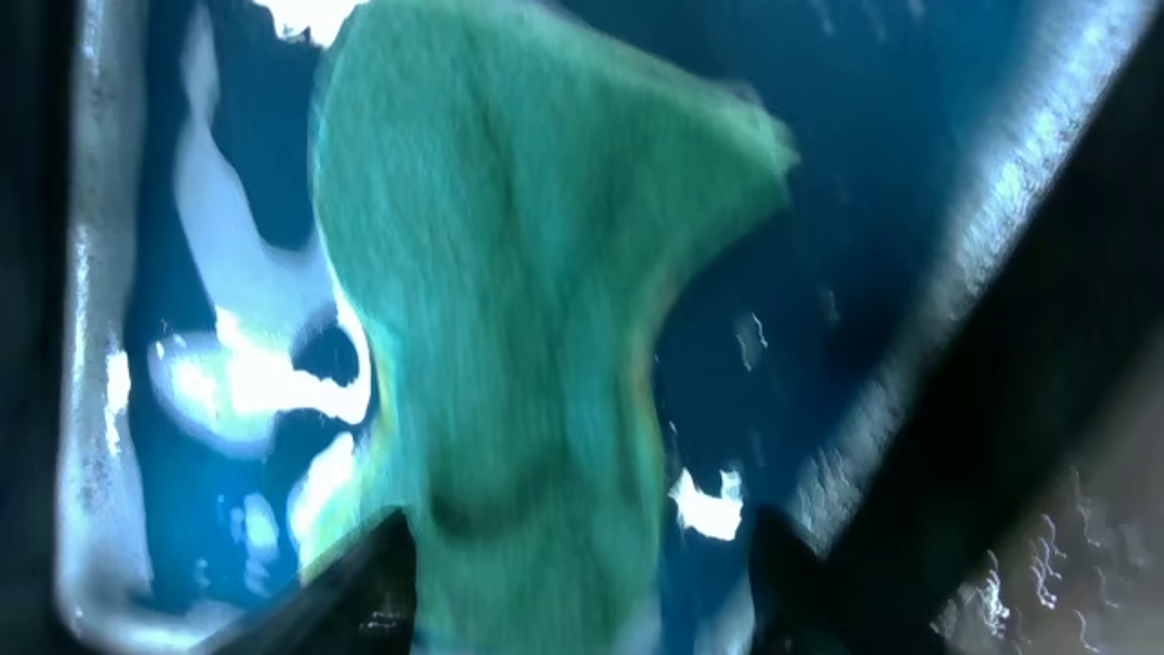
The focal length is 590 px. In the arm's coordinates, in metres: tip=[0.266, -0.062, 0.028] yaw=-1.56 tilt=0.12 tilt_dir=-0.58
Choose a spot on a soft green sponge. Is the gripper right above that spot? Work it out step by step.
Soft green sponge: pixel (528, 328)
Spot straight below the gripper: (570, 458)
Gap right in the picture ≈ -0.009 m
Gap up in the picture ≈ 0.027 m
Picture right, in the arm's axes = (cos(yaw), sin(yaw)) = (cos(-1.56), sin(-1.56)) = (0.011, -1.000)
Picture up, in the arm's axes = (-sin(yaw), cos(yaw)) = (1.000, 0.011)
Move = gap right · picture right + gap up · picture up = -0.009 · (0.011, -1.000) + 0.027 · (1.000, 0.011) = (0.027, 0.009) m
Target = tip + move = (0.266, -0.062) + (0.027, 0.009) = (0.293, -0.053) m
Distance to move = √(0.027² + 0.009²) = 0.028 m
Lined up (within 0.02 m)? 0.028 ≥ 0.02, so no
